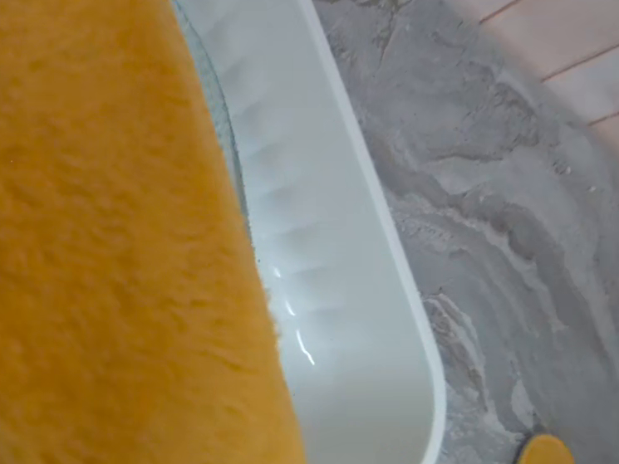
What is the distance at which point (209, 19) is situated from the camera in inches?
11.77

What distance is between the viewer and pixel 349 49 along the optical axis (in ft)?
1.264

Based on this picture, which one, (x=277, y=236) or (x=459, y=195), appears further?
(x=459, y=195)

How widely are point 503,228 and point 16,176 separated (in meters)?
0.416

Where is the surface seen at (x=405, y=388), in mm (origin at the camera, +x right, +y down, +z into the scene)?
(42, 72, 297)

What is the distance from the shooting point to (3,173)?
0.077m

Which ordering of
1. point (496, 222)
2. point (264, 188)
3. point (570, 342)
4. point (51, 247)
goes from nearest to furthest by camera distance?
point (51, 247), point (264, 188), point (496, 222), point (570, 342)

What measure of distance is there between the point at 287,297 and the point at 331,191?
0.214 ft

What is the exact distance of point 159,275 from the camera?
0.091 m

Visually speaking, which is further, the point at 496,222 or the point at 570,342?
the point at 570,342

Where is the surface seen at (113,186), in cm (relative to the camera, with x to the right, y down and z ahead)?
(-3.2, -0.7, 9.0)

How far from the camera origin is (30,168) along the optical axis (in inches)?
3.16

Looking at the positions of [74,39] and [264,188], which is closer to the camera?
[74,39]

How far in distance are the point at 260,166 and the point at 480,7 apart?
0.261 m

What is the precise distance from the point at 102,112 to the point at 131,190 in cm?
1.4

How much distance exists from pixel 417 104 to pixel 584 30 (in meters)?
0.160

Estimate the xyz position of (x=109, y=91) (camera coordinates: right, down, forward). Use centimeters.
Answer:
(-3.5, -2.3, 9.4)

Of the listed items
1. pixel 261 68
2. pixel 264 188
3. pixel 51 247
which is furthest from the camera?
pixel 264 188

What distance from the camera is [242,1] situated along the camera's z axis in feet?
0.941

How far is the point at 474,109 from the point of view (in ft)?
1.491

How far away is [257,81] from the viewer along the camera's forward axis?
29.9 centimetres

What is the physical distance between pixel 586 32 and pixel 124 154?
48.5 cm

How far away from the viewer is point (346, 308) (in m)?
0.312
